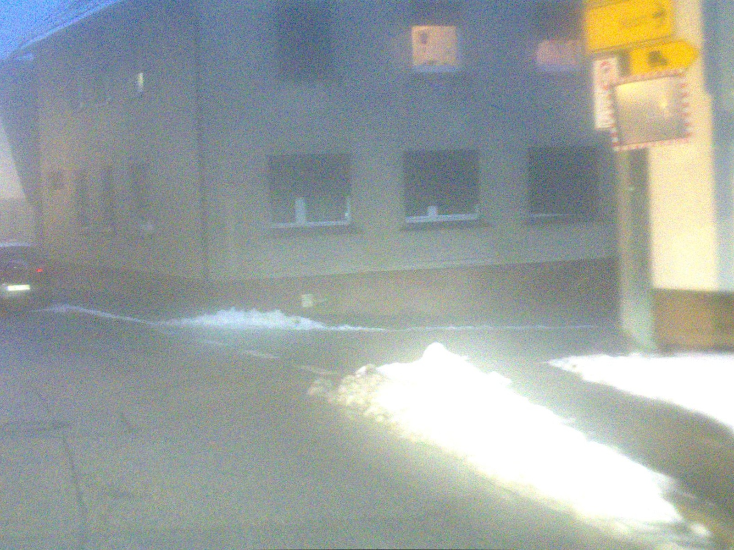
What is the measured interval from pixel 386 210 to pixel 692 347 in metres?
14.5

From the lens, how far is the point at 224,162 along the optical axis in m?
29.8

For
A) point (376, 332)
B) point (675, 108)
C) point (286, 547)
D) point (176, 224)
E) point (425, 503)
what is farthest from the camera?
point (176, 224)

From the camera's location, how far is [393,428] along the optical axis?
1308 cm

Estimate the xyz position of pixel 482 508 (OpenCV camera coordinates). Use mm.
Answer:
(678, 1362, 9203)

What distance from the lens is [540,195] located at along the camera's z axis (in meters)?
32.5

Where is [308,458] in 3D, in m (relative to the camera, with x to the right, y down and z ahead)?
(-0.42, 1.31, 11.29)

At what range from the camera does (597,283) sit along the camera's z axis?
109 ft

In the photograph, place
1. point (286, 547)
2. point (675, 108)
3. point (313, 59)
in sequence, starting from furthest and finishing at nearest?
point (313, 59) > point (675, 108) > point (286, 547)

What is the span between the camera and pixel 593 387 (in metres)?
14.7

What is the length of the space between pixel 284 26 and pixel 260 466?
20110mm

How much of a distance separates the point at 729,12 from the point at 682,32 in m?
1.43

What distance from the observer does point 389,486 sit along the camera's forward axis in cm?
1005

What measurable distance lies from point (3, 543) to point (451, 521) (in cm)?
241

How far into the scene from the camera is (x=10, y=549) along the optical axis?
802 cm

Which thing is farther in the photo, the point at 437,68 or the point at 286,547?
the point at 437,68

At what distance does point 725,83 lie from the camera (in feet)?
54.4

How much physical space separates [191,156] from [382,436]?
64.6ft

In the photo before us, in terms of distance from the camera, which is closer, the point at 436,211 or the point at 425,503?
the point at 425,503

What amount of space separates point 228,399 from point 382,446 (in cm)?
415

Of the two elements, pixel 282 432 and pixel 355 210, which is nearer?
pixel 282 432

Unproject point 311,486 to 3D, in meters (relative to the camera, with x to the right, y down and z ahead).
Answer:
(-0.36, 1.35, 10.09)

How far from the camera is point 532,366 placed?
1706 centimetres
